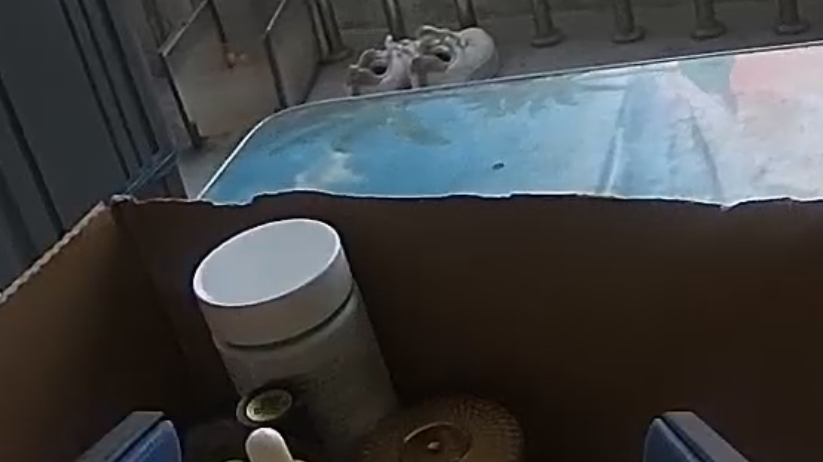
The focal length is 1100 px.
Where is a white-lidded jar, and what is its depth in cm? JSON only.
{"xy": [278, 299], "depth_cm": 32.4}
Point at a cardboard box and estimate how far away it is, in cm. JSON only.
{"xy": [791, 326], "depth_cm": 30.1}
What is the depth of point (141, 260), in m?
0.42
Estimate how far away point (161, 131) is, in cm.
155.9
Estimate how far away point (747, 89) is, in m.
0.59
